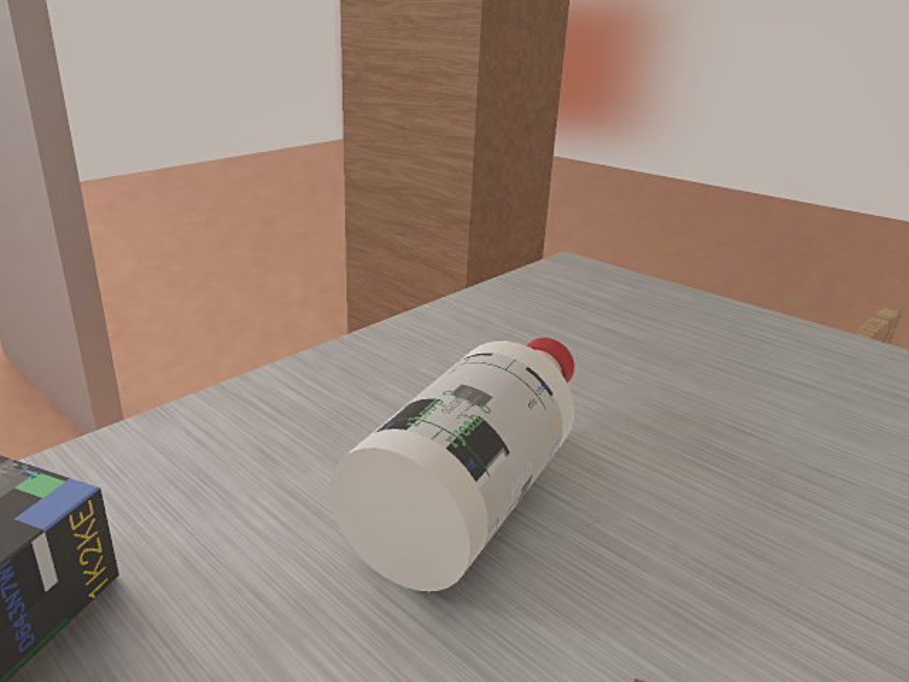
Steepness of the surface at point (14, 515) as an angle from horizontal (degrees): 0
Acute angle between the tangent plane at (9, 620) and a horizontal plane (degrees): 90
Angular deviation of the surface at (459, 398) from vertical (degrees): 89
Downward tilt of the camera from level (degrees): 26
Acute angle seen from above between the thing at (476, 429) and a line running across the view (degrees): 62
